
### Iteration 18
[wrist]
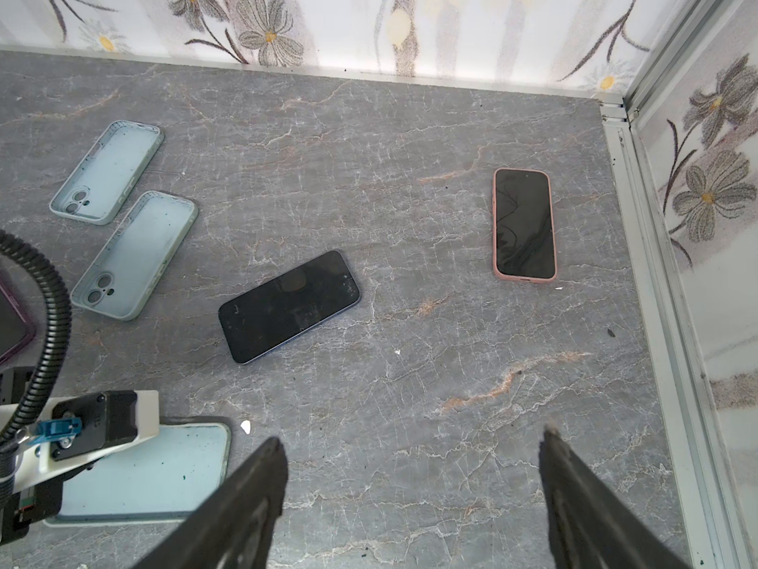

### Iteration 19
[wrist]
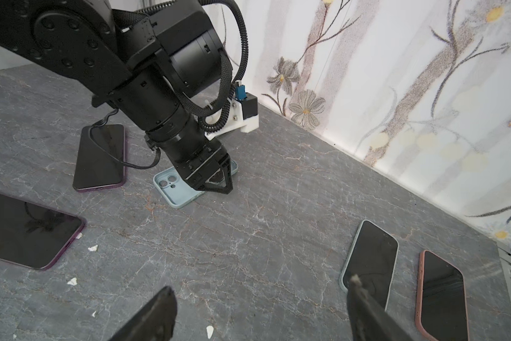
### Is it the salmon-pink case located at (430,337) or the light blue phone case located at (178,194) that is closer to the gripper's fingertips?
light blue phone case

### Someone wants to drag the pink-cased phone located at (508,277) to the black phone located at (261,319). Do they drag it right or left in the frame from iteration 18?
left

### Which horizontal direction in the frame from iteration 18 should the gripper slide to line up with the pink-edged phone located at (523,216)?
right

